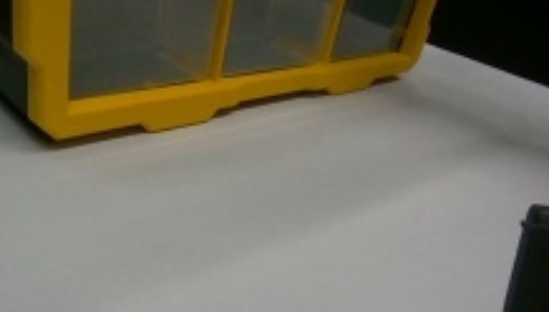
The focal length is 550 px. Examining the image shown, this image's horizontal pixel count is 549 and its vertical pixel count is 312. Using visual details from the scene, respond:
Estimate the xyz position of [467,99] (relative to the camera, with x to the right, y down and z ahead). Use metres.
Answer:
(0.176, -0.051, 0.549)

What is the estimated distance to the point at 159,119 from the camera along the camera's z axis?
1.150 ft

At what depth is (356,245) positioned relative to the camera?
0.949 ft

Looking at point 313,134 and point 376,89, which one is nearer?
point 313,134

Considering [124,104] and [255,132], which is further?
[255,132]

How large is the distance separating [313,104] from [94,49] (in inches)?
8.03

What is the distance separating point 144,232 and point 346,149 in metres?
0.182

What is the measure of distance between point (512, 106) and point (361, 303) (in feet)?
1.231

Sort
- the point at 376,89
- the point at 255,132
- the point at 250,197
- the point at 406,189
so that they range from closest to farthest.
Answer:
the point at 250,197, the point at 406,189, the point at 255,132, the point at 376,89

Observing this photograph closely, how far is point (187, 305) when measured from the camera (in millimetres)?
219

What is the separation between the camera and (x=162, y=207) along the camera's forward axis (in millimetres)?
279

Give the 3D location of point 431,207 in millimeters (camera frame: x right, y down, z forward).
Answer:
(93, 32, 346)

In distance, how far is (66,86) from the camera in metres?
0.290

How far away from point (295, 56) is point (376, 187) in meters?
0.146

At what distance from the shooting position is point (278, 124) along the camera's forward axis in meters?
0.408

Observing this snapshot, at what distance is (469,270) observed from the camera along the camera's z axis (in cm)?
29.4

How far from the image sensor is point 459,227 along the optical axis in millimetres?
331

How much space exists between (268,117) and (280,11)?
7.6 cm

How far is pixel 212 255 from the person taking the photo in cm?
25.3

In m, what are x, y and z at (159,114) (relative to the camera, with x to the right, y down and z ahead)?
(-0.074, -0.027, 0.349)

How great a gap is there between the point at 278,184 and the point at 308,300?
0.100 m

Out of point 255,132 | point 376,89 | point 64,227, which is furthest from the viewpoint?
point 376,89

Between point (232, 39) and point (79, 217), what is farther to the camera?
point (232, 39)
